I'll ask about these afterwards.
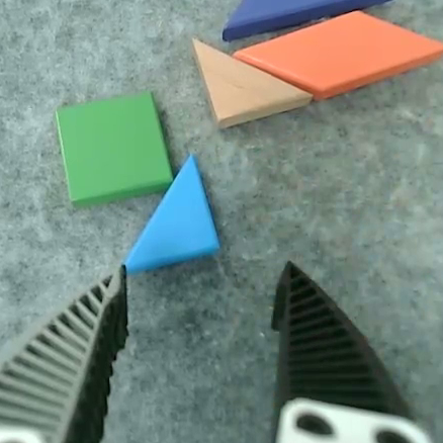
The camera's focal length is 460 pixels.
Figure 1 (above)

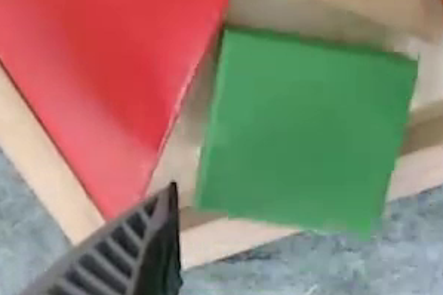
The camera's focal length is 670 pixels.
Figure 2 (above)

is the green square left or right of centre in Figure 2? right
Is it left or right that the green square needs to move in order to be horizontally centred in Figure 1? right
